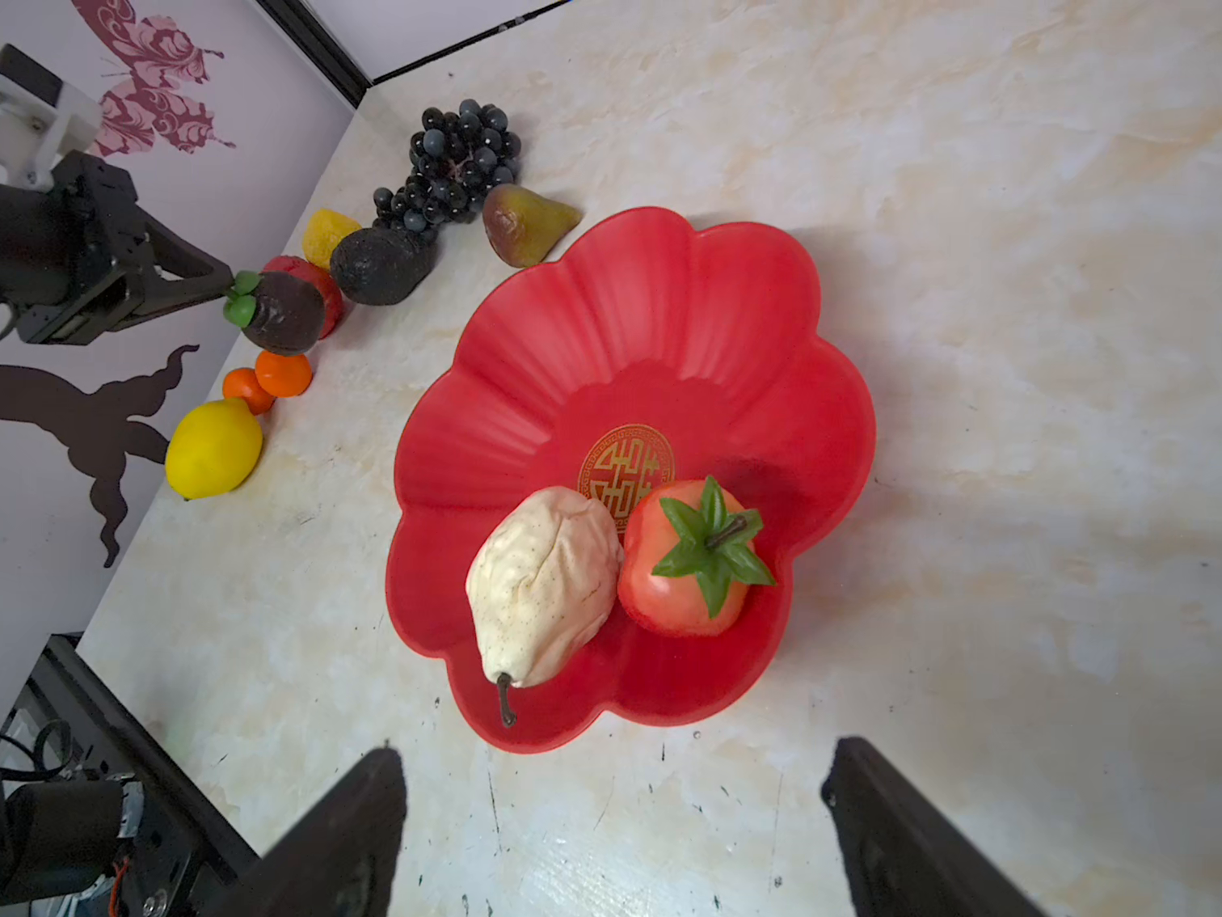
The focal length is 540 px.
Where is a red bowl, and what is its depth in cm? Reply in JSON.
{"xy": [616, 278], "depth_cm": 31.5}
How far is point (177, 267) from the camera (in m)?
0.369
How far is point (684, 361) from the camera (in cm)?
30.5
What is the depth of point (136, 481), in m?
0.628
